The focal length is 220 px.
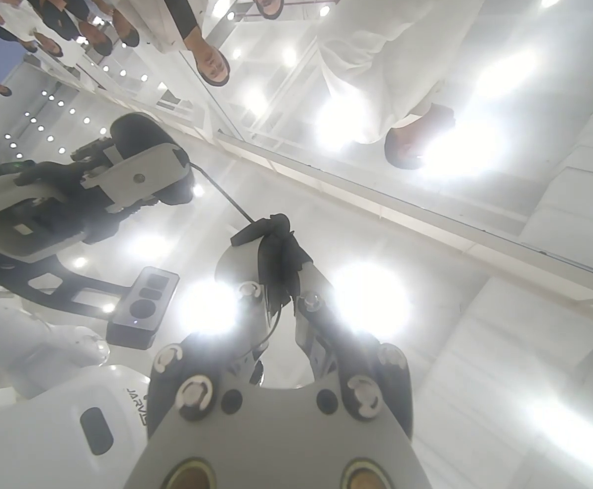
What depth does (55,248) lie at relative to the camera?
0.406 feet

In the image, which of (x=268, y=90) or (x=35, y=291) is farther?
(x=268, y=90)

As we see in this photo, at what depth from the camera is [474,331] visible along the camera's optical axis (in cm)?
434.3

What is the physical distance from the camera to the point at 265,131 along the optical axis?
5699 millimetres

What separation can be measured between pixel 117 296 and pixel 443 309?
553.7 cm

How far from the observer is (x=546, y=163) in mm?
4120

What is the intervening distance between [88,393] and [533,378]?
5952mm

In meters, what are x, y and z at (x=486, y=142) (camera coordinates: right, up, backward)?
(3.525, 1.907, -4.332)

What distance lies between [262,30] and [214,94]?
7.268ft

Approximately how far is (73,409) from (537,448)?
6.015 m

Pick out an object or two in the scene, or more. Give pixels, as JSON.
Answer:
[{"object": "zip tie", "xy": [236, 206]}]

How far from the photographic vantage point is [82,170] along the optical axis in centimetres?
11.5

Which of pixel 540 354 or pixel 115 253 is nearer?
pixel 540 354

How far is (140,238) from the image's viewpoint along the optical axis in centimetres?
474.5

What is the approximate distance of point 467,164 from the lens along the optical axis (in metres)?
4.489

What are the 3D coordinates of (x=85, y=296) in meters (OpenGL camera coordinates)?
(-0.175, -0.043, -0.172)

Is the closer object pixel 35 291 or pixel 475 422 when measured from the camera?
pixel 35 291

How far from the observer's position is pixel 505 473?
3.625m
